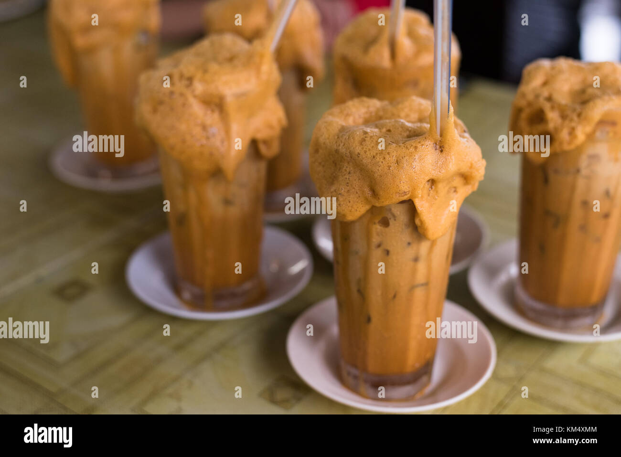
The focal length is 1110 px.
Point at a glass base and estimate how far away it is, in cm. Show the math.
Position in the image: (387, 382)
Edges: (341, 380), (428, 384)
Apparent size = √((428 − 341)² + (384 − 380)²) = 87 px
Actual size ≈ 5.8 cm
Depth = focal length × actual size ÷ apparent size = 1110 × 5.8 ÷ 87 = 74.0 cm
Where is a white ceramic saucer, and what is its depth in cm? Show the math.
Position in the image: (445, 373)
Edges: (287, 353), (492, 371)
Apparent size = √((492 − 287)² + (371 − 353)²) = 206 px
Actual size ≈ 14.0 cm
Depth = focal length × actual size ÷ apparent size = 1110 × 14.0 ÷ 206 = 75.4 cm
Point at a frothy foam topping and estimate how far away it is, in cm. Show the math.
Position in the image: (394, 163)
Edges: (311, 141), (478, 181)
Apparent size = √((478 − 311)² + (181 − 141)²) = 172 px
Actual size ≈ 10.4 cm
Depth = focal length × actual size ÷ apparent size = 1110 × 10.4 ÷ 172 = 67.1 cm
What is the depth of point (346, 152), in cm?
67.2
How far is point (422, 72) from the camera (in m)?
0.82
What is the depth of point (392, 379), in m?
0.73
